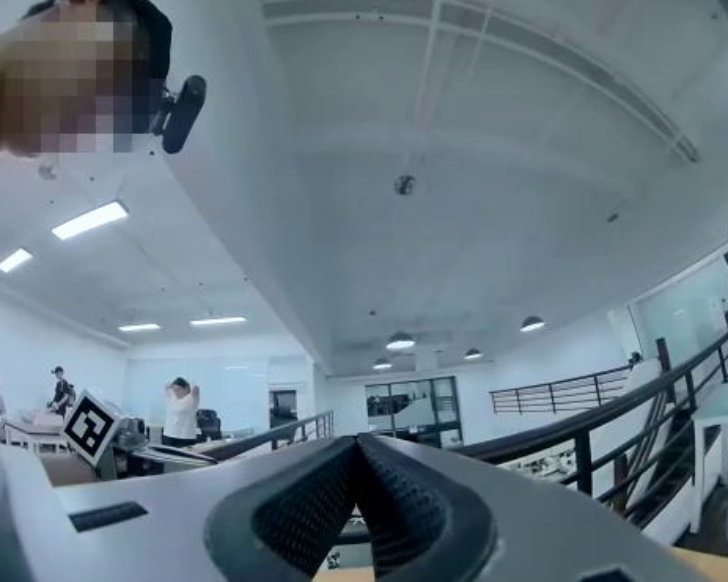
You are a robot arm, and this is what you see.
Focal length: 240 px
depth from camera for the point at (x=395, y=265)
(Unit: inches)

167 inches.

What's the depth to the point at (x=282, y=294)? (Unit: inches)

82 inches.

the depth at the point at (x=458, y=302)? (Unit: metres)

5.76 metres.

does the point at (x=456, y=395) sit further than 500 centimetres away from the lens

Yes.

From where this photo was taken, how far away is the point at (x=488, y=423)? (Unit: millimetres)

6311 millimetres.

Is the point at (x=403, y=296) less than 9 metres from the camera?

Yes.

